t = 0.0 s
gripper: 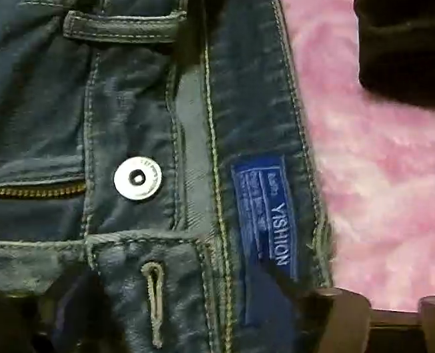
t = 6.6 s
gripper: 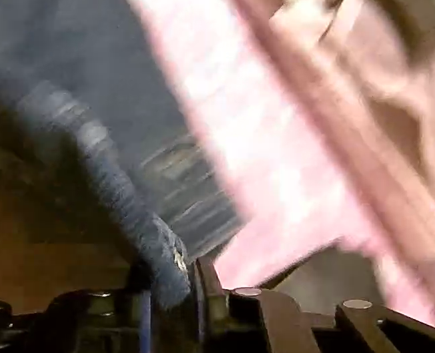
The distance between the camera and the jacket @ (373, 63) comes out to 0.598 m.
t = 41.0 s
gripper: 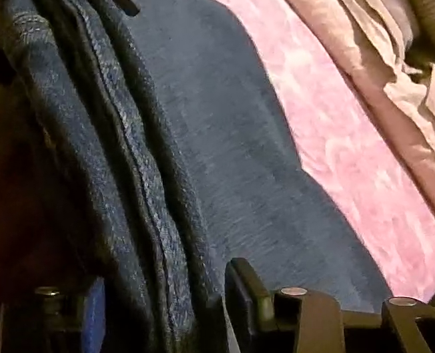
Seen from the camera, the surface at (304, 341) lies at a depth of 0.079 m.
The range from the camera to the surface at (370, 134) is 0.710 m.
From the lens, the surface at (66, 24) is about 0.152 m away.
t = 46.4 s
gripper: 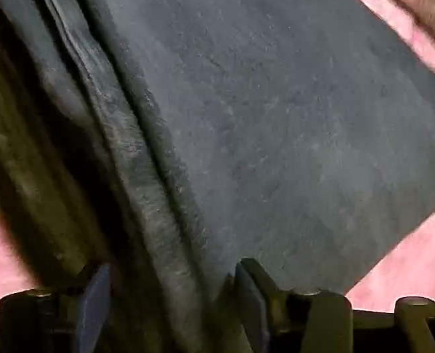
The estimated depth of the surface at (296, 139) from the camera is 0.236 m.
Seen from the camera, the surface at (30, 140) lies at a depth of 0.211 m.
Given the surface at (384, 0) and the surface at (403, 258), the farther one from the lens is the surface at (384, 0).
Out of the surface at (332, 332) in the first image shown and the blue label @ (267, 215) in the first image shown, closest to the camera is the surface at (332, 332) in the first image shown.
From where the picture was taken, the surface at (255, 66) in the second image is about 0.596 m away.
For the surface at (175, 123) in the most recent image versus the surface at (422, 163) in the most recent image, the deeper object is the surface at (422, 163) in the most recent image.
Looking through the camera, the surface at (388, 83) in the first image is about 0.196 m away.
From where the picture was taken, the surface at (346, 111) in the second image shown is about 0.612 m away.
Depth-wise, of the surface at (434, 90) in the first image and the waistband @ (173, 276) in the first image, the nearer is the waistband @ (173, 276) in the first image.
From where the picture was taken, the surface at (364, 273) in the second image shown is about 0.497 m away.
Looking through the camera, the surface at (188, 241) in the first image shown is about 0.170 m away.
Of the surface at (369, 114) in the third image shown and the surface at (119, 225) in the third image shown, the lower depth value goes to the surface at (119, 225) in the third image shown.
